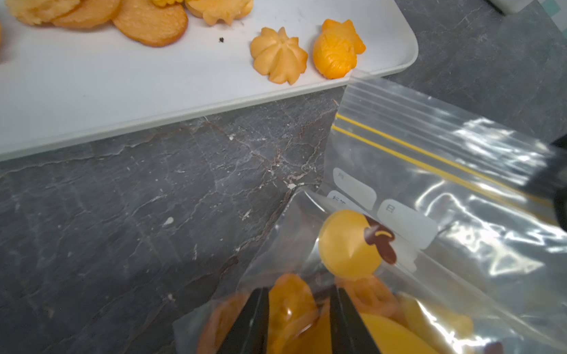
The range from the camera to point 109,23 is 145 millimeters.
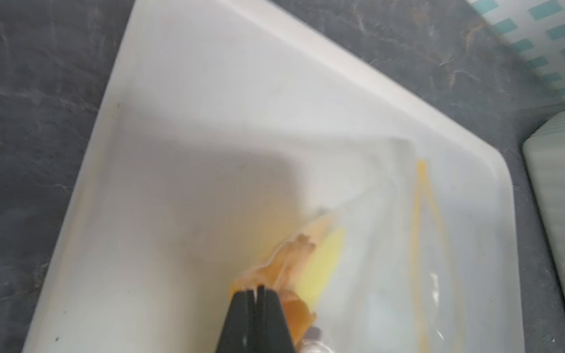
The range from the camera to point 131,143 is 136 millimeters.
